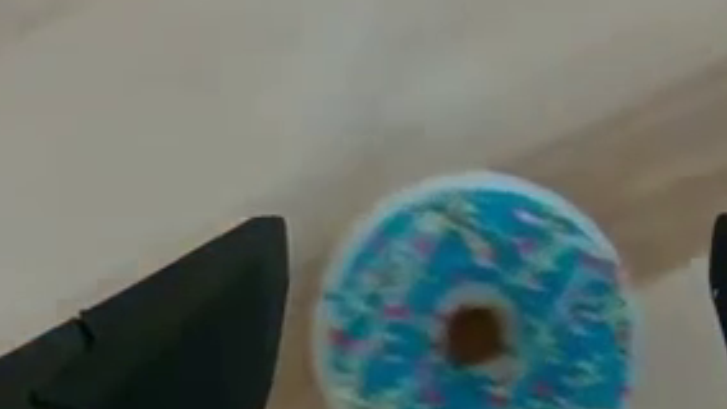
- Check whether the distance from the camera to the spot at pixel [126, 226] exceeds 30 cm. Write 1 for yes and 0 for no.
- 0
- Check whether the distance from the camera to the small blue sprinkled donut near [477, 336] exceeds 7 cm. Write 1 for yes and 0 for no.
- 1
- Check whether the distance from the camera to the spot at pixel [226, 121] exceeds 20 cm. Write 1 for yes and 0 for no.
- 0
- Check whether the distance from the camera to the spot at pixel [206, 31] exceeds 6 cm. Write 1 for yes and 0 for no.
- 1
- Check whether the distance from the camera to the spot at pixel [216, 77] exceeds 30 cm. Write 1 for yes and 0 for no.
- 0
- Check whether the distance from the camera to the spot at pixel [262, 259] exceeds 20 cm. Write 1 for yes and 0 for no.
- 0
